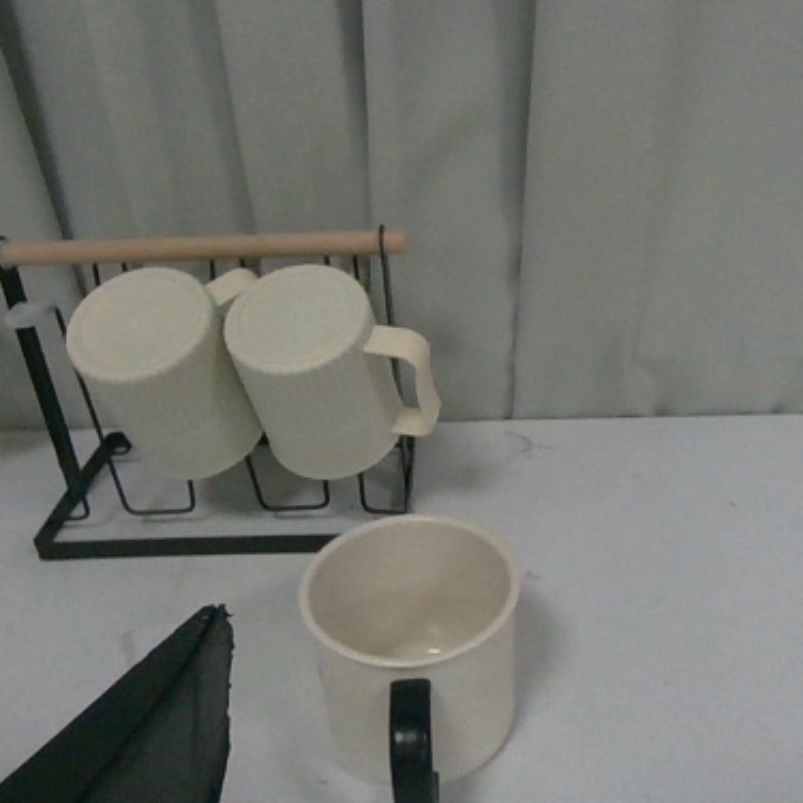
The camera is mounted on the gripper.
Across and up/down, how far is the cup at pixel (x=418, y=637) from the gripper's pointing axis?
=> You'd move 3.9 centimeters to the left and 25.2 centimeters down.
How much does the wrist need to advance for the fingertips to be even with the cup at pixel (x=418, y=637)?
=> About 25.3 centimeters, forward only.
